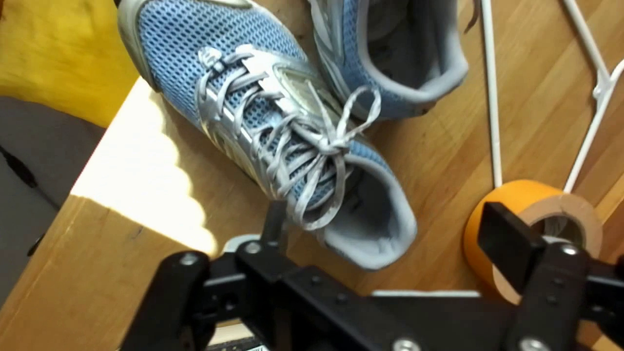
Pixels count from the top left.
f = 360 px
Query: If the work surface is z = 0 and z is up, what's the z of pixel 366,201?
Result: 1.4 inches
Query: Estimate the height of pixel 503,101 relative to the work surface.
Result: 0.0 inches
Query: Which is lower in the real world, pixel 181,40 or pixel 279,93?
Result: pixel 181,40
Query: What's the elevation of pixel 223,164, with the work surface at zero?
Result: 0.0 inches
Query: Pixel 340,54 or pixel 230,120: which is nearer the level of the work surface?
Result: pixel 340,54
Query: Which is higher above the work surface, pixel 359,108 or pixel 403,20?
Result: pixel 359,108
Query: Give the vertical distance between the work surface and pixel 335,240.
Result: 3.3 inches
